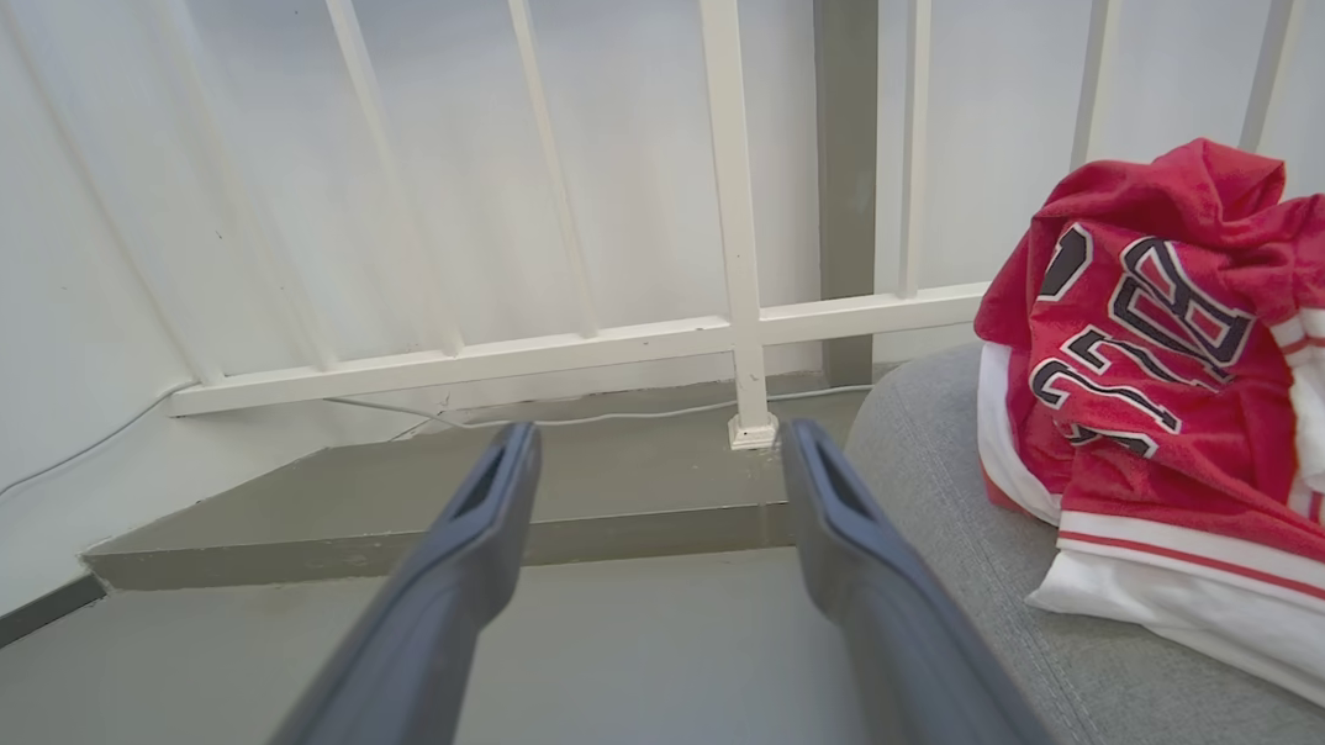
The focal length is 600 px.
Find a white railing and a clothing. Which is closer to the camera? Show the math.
White railing: pixel (914, 307), depth ≈ 76.2 cm
Clothing: pixel (1205, 415), depth ≈ 23.7 cm
Comparison: 23.7 < 76.2
Closer: clothing
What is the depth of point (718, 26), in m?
0.633
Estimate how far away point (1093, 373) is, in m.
0.261
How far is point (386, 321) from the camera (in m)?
1.080
